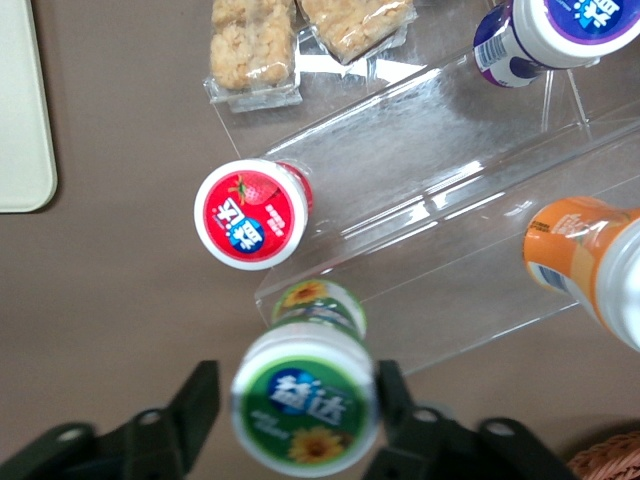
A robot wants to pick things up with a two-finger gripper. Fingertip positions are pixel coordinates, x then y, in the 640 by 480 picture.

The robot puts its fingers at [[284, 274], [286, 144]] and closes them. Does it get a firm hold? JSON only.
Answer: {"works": true}

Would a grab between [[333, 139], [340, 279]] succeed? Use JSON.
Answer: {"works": false, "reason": "slips"}

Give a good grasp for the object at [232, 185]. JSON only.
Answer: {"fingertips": [[232, 147], [290, 271]]}

